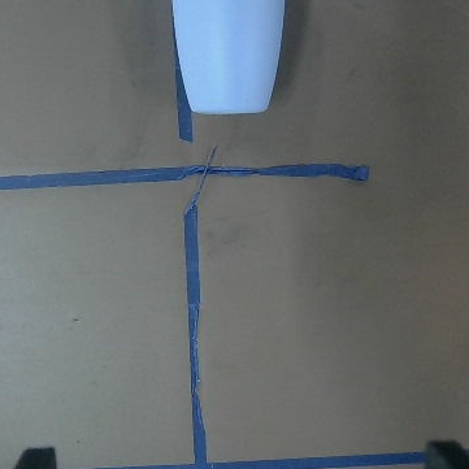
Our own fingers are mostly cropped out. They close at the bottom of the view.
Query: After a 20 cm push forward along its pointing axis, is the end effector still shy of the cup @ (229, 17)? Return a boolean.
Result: true
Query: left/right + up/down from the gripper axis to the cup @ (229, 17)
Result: 0.9 cm right and 17.5 cm up
